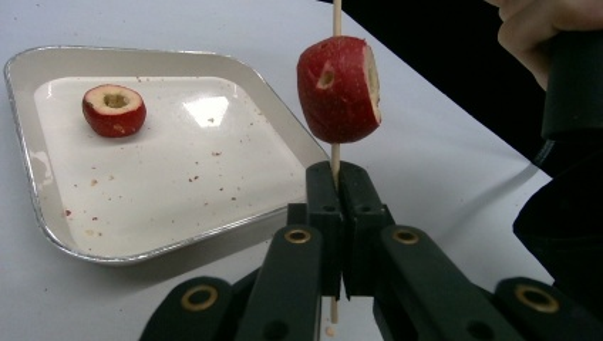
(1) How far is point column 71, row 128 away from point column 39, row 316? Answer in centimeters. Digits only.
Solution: 9.8
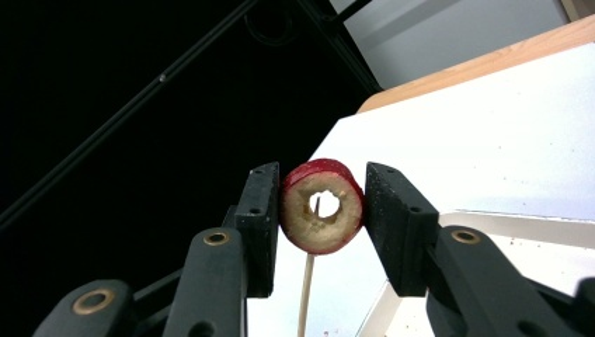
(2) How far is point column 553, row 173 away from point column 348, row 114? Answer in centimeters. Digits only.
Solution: 133.3
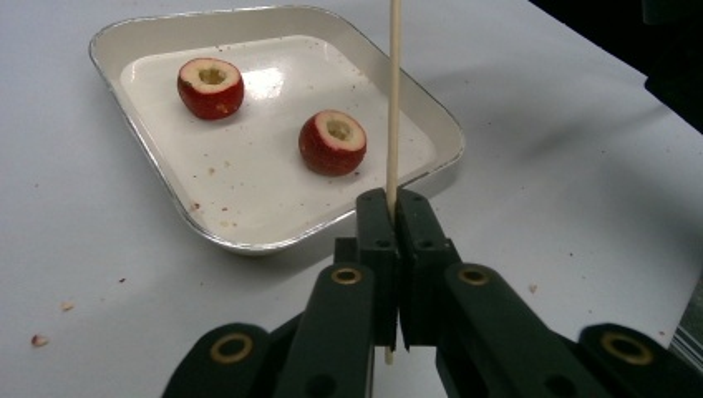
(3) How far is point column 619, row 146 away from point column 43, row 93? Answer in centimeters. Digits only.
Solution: 36.3
